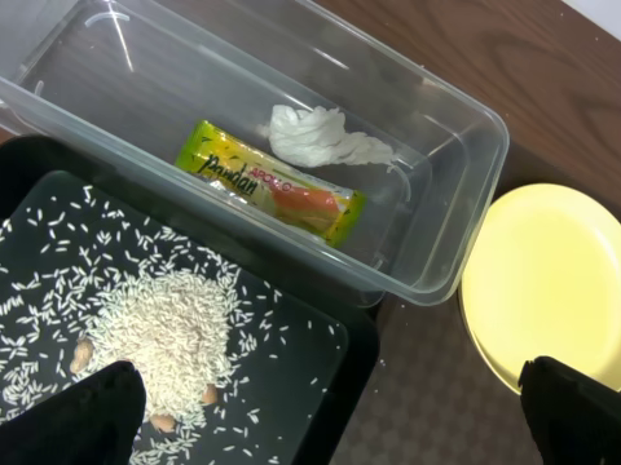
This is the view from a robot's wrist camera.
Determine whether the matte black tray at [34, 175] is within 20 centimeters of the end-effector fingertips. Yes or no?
no
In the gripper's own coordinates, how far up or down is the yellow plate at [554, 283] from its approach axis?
down by 12.9 centimeters
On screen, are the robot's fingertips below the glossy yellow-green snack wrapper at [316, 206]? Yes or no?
yes
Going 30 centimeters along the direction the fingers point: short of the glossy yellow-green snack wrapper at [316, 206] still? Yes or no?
no
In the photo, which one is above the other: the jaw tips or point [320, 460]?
the jaw tips
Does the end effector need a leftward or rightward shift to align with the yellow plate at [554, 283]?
right
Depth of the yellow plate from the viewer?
36.6 centimeters
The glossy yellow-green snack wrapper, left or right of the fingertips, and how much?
left by 1.0 centimeters
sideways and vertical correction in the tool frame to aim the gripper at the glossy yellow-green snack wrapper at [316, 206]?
left by 1.0 centimeters, down by 4.7 centimeters
